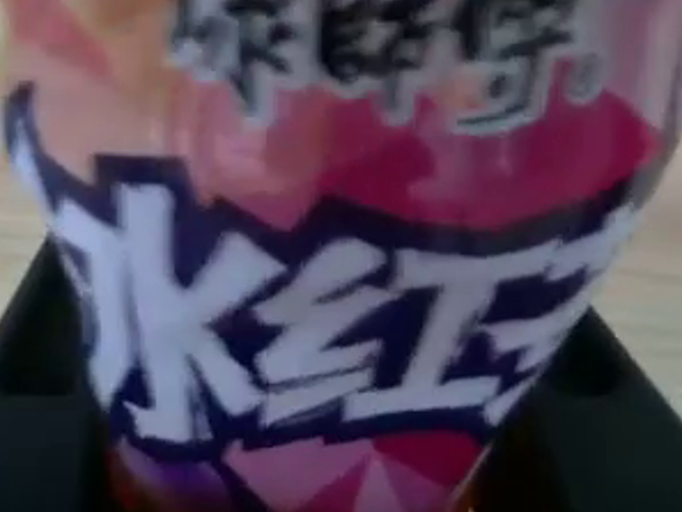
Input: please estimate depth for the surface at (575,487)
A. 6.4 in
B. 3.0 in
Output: B.
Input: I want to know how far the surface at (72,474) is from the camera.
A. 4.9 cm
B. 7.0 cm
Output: B.
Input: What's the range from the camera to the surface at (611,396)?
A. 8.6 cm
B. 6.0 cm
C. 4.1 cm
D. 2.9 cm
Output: A.
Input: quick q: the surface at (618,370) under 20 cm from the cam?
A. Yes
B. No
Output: A.
